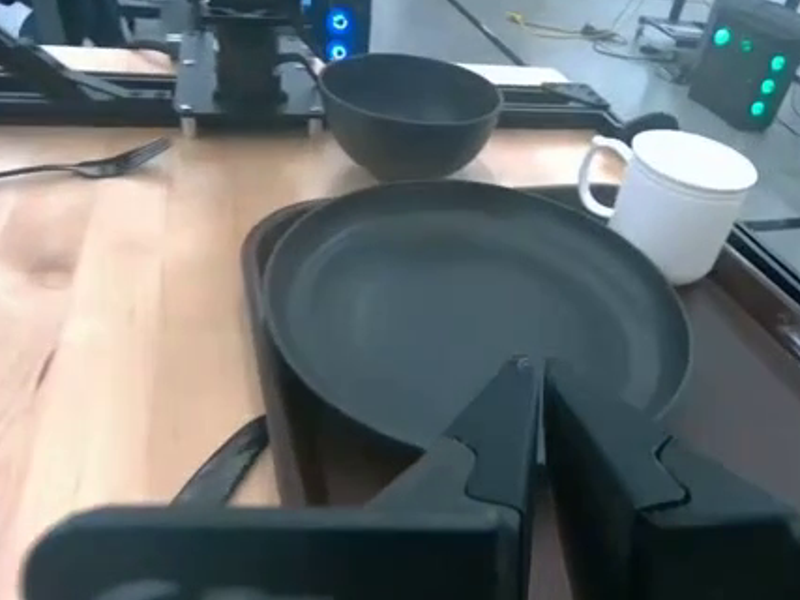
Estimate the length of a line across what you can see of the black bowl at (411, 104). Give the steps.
Real size ~ 12.7 cm
Edges: (326, 118), (497, 118)
Size in pixels = 497 - 326 = 171 px
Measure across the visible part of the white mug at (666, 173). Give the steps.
Real size ~ 9.1 cm
Edges: (633, 242), (687, 133)
Size in pixels = sqrt((687 - 633)**2 + (242 - 133)**2) = 122 px
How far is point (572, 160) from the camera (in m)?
0.602
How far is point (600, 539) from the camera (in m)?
0.074
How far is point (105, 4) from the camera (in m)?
1.969
